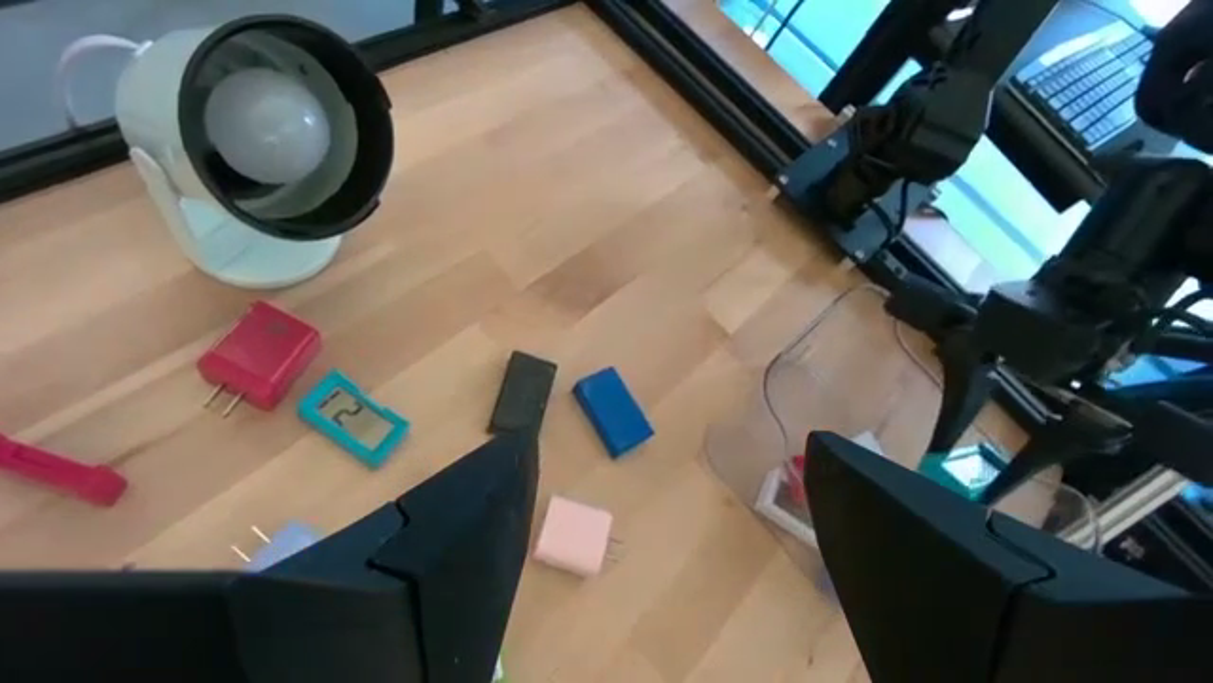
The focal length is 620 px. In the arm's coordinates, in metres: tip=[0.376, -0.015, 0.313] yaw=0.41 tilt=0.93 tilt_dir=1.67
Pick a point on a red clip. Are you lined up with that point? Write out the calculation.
Red clip: pixel (95, 482)
Spot straight below the gripper: (430, 626)
Error right in the image ~ -0.187 m
Error up in the image ~ 0.063 m
Image right, in the arm's axes = (cos(yaw), sin(yaw)) = (cos(0.41), sin(0.41)) = (0.917, 0.399)
Image up, in the arm's axes = (-sin(yaw), cos(yaw)) = (-0.399, 0.917)
Move = error right * image right + error up * image up = -0.187 * (0.917, 0.399) + 0.063 * (-0.399, 0.917) = (-0.197, -0.017) m
Target = tip + move = (0.376, -0.015) + (-0.197, -0.017) = (0.179, -0.032) m
Length of the move = sqrt((-0.197)**2 + (-0.017)**2) = 0.198 m
Lined up (within 0.02 m)? 0.198 >= 0.02, so no
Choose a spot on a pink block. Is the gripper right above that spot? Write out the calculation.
Pink block: pixel (575, 534)
Spot straight below the gripper: (430, 626)
Error right in the image ~ 0.080 m
Error up in the image ~ 0.056 m
Image right, in the arm's axes = (cos(yaw), sin(yaw)) = (cos(0.41), sin(0.41)) = (0.917, 0.399)
Image up, in the arm's axes = (-sin(yaw), cos(yaw)) = (-0.399, 0.917)
Move = error right * image right + error up * image up = 0.080 * (0.917, 0.399) + 0.056 * (-0.399, 0.917) = (0.051, 0.083) m
Target = tip + move = (0.376, -0.015) + (0.051, 0.083) = (0.427, 0.068) m
Length of the move = sqrt(0.051**2 + 0.083**2) = 0.097 m
Lined up (within 0.02 m)? 0.097 >= 0.02, so no
